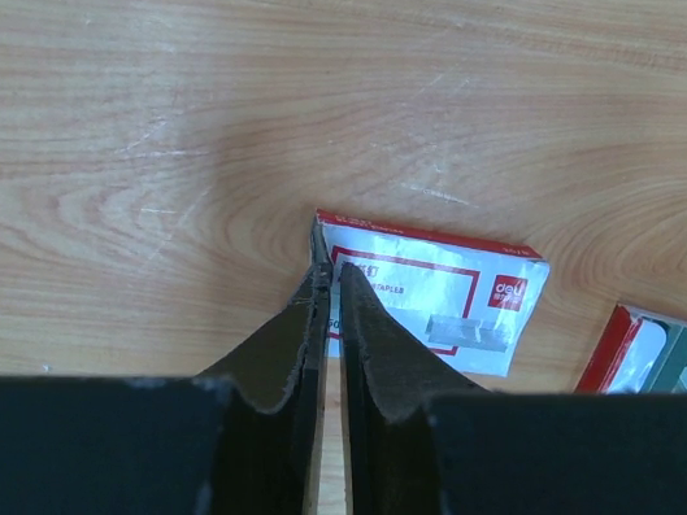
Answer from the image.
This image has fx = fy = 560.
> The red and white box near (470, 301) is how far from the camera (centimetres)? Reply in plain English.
Its depth is about 15.7 cm.
